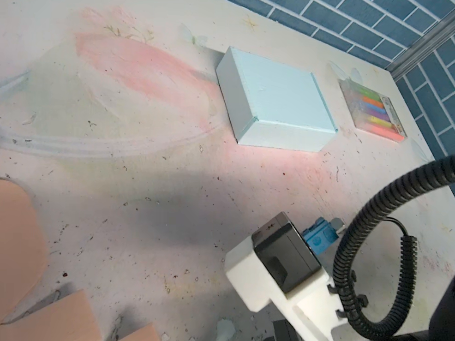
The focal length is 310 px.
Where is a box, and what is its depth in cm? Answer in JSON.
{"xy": [278, 110], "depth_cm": 38.0}
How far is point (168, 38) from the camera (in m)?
0.397
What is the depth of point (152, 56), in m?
0.368
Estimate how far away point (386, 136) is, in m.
0.609
